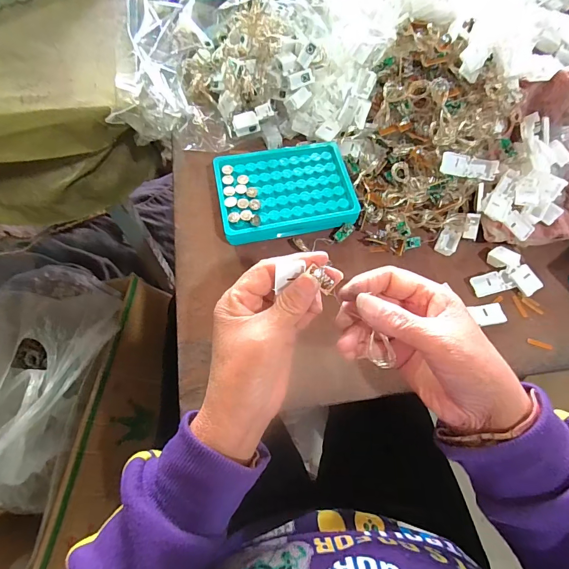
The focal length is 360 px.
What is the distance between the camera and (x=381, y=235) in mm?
368

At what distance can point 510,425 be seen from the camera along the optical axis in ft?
0.708

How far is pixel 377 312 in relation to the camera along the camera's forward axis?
227 mm

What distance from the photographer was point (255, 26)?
37.5 centimetres

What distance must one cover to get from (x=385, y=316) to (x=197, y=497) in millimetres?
163

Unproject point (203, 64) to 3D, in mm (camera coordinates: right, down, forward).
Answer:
(-96, -260, 427)

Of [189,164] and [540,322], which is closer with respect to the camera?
[540,322]

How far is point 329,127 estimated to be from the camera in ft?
1.299

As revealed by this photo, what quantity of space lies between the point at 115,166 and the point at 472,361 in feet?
1.531

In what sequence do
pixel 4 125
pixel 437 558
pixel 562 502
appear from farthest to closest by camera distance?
1. pixel 4 125
2. pixel 437 558
3. pixel 562 502

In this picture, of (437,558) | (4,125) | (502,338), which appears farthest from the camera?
(4,125)

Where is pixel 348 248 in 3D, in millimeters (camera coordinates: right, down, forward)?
(65, -37, 369)

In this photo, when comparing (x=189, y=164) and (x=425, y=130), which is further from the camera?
(x=189, y=164)

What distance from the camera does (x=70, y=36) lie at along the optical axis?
0.424 meters

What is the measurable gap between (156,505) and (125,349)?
0.375 meters

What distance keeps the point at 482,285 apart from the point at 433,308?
0.144 meters

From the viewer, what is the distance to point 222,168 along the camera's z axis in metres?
0.366

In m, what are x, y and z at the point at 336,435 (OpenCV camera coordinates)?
(0.077, 0.226, 0.541)

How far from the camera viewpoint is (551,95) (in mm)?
369

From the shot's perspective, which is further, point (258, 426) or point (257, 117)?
point (257, 117)

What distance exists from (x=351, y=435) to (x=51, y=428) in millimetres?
400

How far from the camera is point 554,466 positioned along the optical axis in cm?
21.5

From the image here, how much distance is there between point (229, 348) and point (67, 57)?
0.406 meters
